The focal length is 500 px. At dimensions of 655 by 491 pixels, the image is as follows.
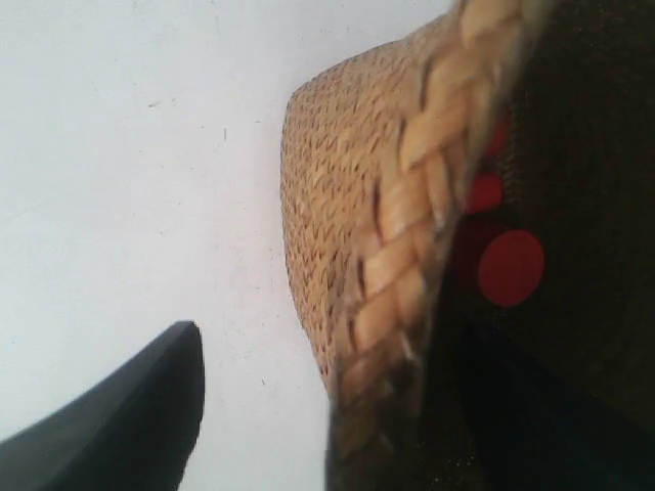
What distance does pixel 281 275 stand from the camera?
317 mm

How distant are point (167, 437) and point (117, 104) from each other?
0.720 feet

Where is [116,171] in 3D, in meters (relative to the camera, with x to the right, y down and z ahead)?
(-0.114, -0.028, 0.275)

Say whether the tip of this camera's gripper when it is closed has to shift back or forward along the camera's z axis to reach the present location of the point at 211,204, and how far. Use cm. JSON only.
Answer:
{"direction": "forward", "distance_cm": 17.6}

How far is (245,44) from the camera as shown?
292mm

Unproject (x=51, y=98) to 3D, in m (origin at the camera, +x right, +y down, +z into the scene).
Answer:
(-0.140, -0.064, 0.261)

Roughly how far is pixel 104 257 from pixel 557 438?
10.09 inches

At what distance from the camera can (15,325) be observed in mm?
266

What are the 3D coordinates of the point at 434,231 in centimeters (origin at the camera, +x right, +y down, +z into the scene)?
(1.6, 0.1, 7.6)

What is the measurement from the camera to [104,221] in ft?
0.905

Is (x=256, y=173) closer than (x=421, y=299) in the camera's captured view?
No

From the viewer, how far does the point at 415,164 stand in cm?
7.7

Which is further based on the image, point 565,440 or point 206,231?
point 206,231

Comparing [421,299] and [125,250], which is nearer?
[421,299]

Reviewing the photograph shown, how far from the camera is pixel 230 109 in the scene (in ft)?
0.962

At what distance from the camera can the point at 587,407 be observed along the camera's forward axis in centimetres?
7.9

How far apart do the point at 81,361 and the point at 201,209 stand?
10.6 cm

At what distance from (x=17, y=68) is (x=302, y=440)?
272 millimetres

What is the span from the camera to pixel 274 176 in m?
0.307

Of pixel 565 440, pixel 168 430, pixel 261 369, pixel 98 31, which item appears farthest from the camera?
pixel 261 369

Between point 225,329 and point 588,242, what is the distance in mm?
222

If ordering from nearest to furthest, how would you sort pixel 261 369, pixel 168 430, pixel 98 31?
pixel 168 430 → pixel 98 31 → pixel 261 369

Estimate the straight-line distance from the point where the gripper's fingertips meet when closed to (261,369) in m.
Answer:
0.213

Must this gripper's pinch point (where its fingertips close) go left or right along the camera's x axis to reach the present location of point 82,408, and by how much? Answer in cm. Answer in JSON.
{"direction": "left", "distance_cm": 4.0}

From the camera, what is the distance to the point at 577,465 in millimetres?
68

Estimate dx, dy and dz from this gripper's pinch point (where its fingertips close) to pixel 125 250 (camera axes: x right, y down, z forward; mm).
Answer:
(-113, -17, 162)

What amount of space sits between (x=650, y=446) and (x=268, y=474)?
11.83 inches
